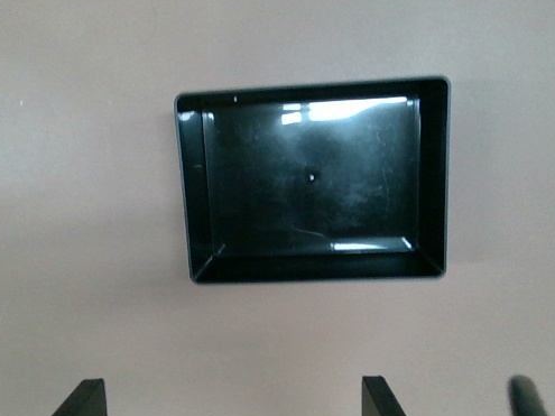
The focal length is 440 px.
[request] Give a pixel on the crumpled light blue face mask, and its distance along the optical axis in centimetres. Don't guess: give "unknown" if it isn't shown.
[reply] unknown
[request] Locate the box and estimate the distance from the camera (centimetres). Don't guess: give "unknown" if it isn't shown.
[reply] (315,195), 63.3 centimeters
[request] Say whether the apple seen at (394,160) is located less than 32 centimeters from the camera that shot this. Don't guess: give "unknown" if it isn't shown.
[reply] unknown
